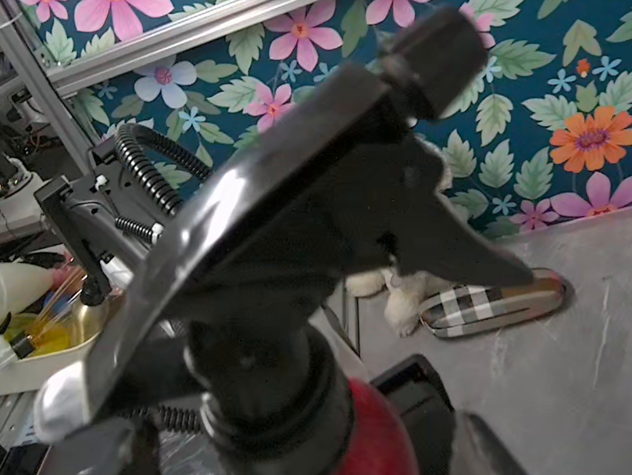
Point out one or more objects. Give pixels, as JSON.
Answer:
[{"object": "collar", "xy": [276, 412]}]

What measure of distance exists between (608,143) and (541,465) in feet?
1.240

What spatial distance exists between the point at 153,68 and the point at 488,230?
509 mm

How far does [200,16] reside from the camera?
1.896 feet

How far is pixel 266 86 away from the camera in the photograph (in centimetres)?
64.9

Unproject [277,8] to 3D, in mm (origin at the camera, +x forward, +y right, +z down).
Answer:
(561, -43, -242)

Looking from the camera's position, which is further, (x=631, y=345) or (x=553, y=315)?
(x=553, y=315)

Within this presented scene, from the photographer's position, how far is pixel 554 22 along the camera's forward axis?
1.937 ft

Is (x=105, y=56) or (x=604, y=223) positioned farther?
(x=604, y=223)

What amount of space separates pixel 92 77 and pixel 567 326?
615mm

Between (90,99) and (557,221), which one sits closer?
(90,99)

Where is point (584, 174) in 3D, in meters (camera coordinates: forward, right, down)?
(0.714, 0.354, -0.082)

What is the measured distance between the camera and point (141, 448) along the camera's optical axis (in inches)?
3.83

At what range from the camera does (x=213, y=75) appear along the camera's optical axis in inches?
25.26

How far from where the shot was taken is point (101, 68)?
2.018 ft

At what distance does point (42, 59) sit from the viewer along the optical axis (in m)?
0.615

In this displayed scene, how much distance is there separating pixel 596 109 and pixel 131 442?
701mm

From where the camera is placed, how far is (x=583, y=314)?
0.621 m
